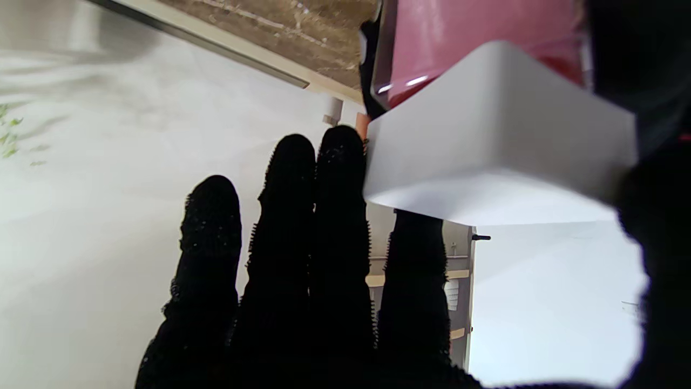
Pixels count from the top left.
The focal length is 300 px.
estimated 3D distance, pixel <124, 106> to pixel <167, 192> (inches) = 5.9
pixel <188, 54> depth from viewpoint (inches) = 20.5
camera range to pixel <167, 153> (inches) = 19.7
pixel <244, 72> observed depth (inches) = 23.0
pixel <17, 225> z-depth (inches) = 15.5
